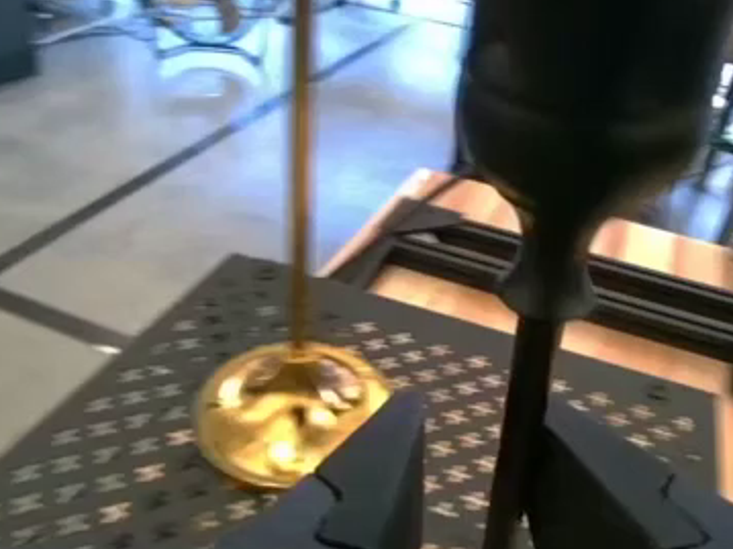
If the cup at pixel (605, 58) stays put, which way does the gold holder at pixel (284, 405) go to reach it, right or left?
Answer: right
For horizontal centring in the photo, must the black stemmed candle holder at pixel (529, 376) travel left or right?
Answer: left
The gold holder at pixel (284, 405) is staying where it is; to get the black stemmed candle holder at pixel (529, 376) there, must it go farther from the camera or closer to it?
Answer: farther
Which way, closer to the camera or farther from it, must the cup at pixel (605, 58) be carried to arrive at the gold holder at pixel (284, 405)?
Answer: farther
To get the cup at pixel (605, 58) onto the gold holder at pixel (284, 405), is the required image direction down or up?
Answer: down
